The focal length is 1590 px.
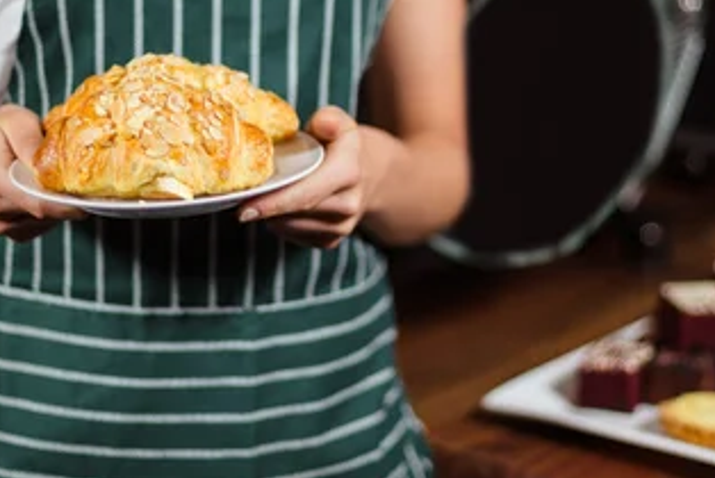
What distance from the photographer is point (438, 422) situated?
1.42m

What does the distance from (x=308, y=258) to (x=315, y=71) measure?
0.15 metres

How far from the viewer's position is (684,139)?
6.88ft

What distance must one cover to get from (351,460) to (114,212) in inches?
16.1

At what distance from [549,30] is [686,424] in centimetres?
50

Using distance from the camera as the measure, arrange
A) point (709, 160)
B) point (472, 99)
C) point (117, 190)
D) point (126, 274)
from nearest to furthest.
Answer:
point (117, 190) < point (126, 274) < point (472, 99) < point (709, 160)

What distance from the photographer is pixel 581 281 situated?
1.76m

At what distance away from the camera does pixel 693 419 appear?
1.29 m

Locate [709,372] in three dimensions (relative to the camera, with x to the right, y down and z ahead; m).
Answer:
(0.31, 0.12, 1.38)

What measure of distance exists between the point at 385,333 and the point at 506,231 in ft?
1.24

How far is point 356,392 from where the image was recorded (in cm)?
128

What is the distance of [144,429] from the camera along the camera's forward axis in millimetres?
1220

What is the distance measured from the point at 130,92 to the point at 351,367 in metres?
0.33

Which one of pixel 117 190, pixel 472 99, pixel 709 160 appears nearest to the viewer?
pixel 117 190

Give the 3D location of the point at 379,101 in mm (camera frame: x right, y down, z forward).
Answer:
(18, -115, 1330)

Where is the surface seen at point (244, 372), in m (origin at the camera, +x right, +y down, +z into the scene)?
(-0.09, 0.10, 1.22)

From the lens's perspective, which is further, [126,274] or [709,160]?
[709,160]

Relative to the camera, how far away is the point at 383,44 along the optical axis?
4.27 feet

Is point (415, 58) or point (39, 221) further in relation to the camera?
point (415, 58)

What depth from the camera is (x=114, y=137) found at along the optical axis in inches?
39.2

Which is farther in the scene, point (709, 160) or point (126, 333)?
point (709, 160)

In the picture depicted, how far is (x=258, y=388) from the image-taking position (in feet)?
4.03

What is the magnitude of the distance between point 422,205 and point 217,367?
0.21 metres
